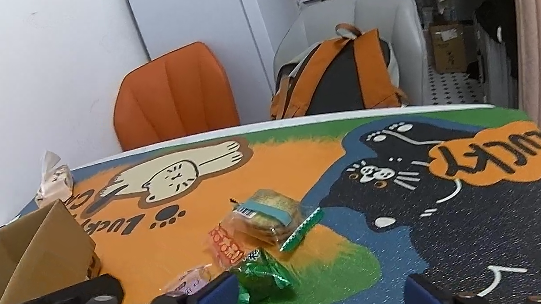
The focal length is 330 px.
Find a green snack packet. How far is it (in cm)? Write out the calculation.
Pixel: (260, 274)
Edge pixels: (247, 254), (268, 297)
Apparent span = √((268 − 247)² + (297 − 254)²) = 48 px
Physical span ≈ 3.5 cm
Distance = focal length × physical span ÷ apparent span = 330 × 3.5 ÷ 48 = 24.1 cm
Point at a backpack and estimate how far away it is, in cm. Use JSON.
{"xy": [343, 75], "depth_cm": 73.4}
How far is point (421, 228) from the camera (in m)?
0.27
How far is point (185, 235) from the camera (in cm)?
34.6
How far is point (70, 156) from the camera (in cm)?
86.7
